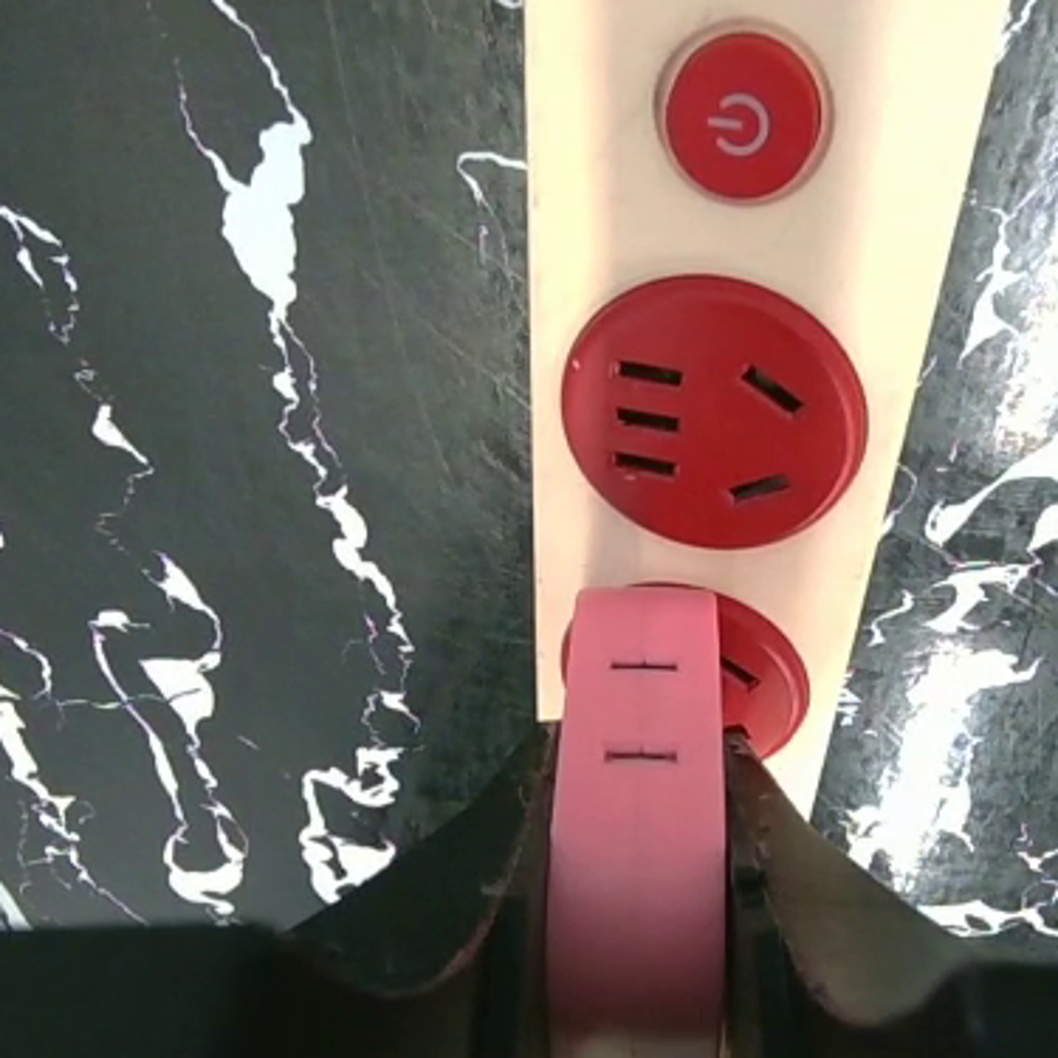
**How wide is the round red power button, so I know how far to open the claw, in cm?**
1.6 centimetres

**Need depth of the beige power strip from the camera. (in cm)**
9.9 centimetres

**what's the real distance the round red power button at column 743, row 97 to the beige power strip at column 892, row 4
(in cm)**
1.5 centimetres

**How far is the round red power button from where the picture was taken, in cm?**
10.4 centimetres

